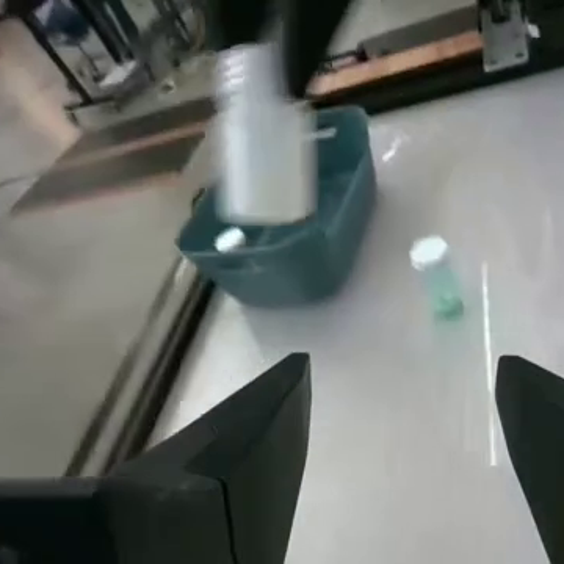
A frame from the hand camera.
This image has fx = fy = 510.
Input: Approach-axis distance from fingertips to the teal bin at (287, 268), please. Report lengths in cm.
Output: 29.0 cm
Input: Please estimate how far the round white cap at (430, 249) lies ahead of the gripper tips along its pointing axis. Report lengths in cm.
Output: 23.9 cm
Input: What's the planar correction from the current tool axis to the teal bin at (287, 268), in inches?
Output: 2.7 in left; 2.7 in down
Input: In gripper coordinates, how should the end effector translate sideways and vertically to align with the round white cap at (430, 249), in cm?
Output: 3.7 cm right; 4.0 cm down
